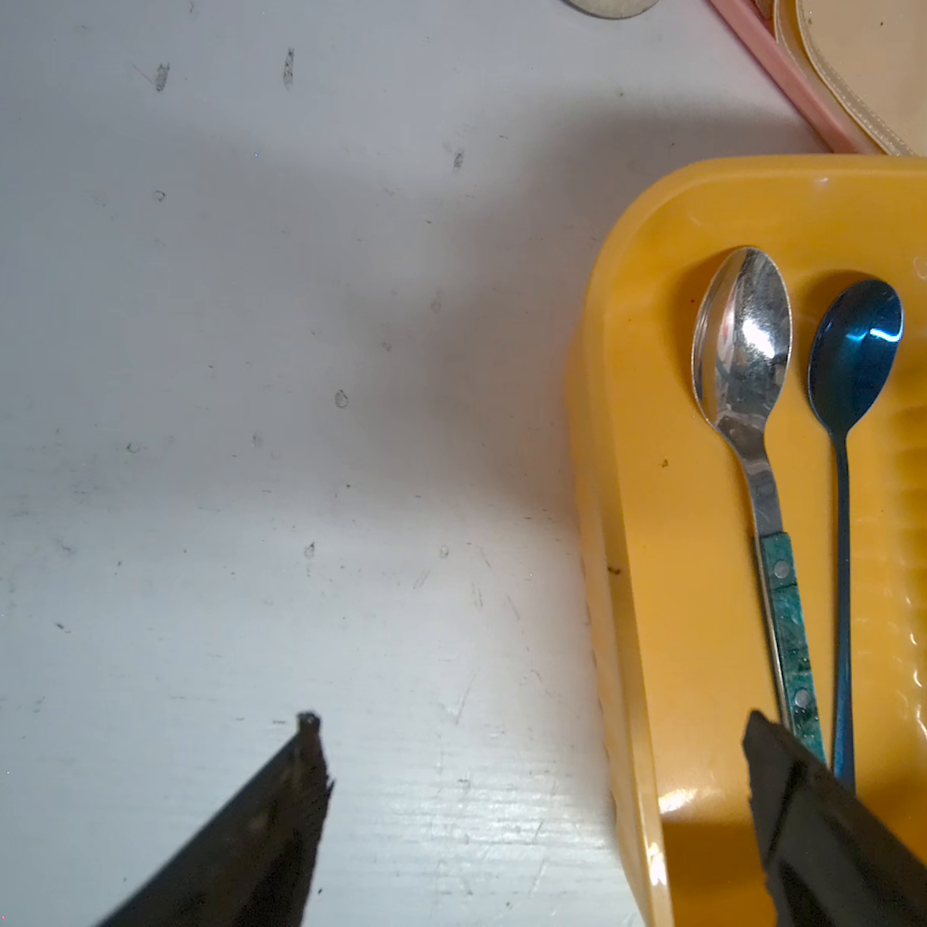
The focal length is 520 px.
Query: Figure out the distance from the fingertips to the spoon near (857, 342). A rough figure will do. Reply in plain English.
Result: Straight-line range from the fingertips to the spoon near (857, 342): 7 inches.
